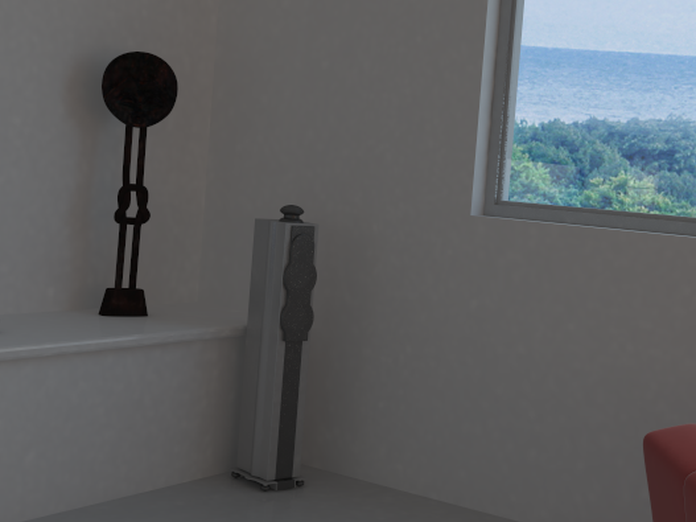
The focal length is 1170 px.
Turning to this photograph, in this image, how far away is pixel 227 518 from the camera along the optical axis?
14.7 feet

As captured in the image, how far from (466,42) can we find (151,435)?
2.05m

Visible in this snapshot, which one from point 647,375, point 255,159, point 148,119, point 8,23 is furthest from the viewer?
point 255,159

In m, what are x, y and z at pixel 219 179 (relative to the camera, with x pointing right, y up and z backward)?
(-0.61, 0.39, -5.64)

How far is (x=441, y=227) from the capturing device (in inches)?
193

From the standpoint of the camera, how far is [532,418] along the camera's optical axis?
466cm

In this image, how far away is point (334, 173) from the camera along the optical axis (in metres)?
5.23

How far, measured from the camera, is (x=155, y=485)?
4.80m

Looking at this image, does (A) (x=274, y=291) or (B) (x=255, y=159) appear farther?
(B) (x=255, y=159)

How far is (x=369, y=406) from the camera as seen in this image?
5.14 meters

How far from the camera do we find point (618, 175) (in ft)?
14.9

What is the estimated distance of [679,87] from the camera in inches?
173

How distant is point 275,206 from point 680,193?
1.90 m

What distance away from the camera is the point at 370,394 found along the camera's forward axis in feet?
16.8

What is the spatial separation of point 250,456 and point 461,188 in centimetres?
143

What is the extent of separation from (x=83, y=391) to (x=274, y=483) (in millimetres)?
916

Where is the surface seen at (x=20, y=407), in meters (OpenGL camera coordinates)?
(-1.16, -0.52, -4.21)

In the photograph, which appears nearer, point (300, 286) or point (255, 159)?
point (300, 286)

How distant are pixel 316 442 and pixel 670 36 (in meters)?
2.34

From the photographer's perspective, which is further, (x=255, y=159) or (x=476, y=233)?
(x=255, y=159)

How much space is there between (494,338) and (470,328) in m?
0.12

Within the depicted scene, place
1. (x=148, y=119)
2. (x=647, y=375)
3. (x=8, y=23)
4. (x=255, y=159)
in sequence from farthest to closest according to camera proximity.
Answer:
(x=255, y=159) > (x=148, y=119) > (x=8, y=23) > (x=647, y=375)

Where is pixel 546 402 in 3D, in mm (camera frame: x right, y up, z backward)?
(783, -557, -4624)
